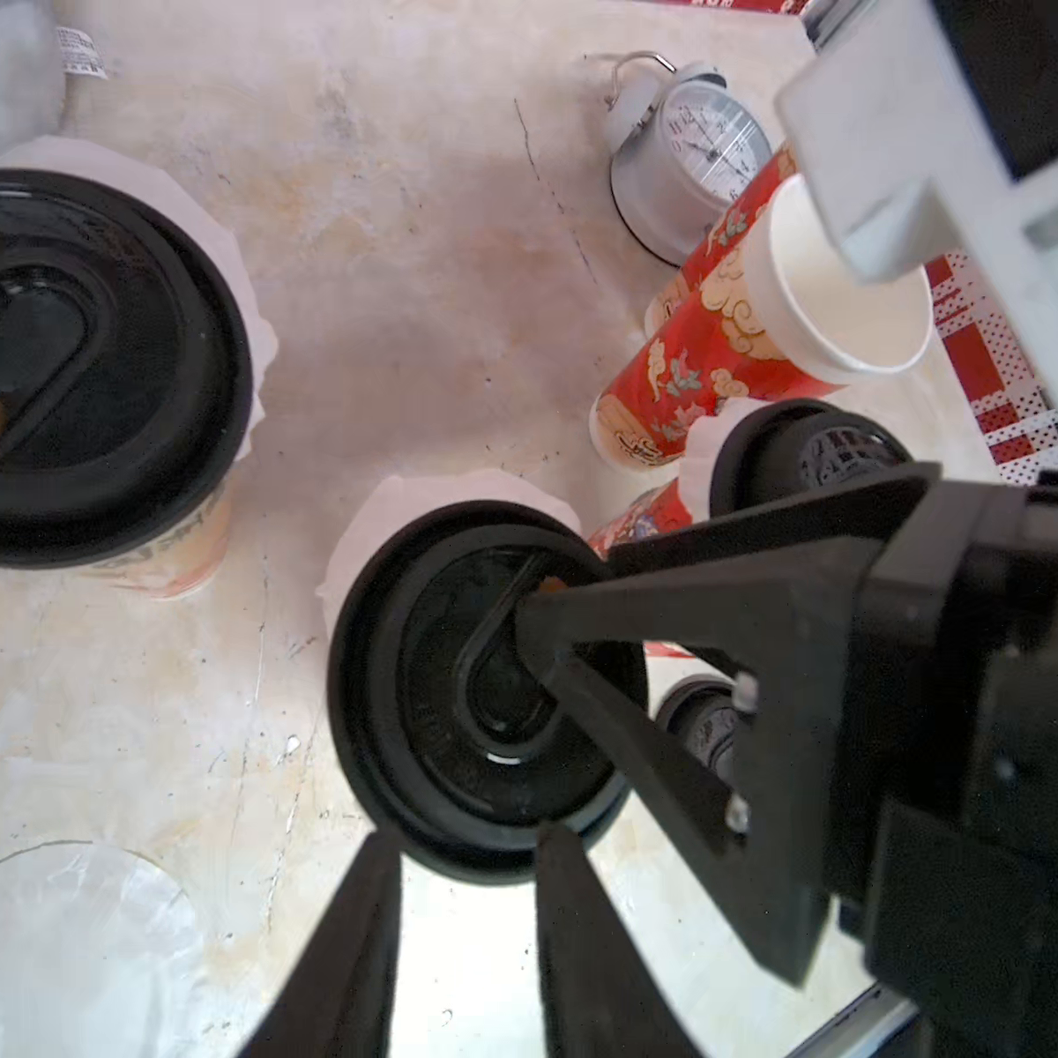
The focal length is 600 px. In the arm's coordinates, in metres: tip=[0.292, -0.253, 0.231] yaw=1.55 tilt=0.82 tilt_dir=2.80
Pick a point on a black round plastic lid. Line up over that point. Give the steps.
Black round plastic lid: at (416, 697)
Where the gripper would land: (407, 819)
Offset right in the image ≈ 0.002 m
Offset up in the image ≈ 0.024 m
Image right, in the arm's axes = (cos(yaw), sin(yaw)) = (cos(1.55), sin(1.55)) = (0.021, 1.000)
Image up, in the arm's axes = (-sin(yaw), cos(yaw)) = (-1.000, 0.021)
Move = offset right × image right + offset up × image up = 0.002 × (0.021, 1.000) + 0.024 × (-1.000, 0.021) = (-0.024, 0.003) m
New position = tip + move = (0.292, -0.253) + (-0.024, 0.003) = (0.268, -0.250) m
Distance to move = √((-0.024)² + 0.003²) = 0.024 m
Lined up before moving (within 0.02 m)? 0.024 ≥ 0.02, so no
